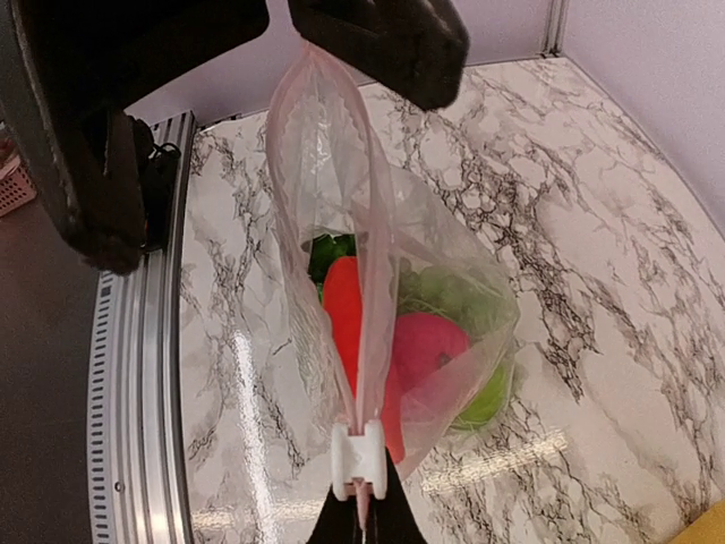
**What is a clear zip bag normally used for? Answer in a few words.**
Holding and storing items

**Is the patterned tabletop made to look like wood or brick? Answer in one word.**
Marble

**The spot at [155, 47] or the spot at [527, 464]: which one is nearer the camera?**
spot at [155, 47]

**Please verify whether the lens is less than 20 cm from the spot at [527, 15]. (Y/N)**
N

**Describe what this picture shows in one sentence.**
Dark gripper fingers are above an open see-through bag with a white slider, holding red, pink and green items on a marble-patterned surface.

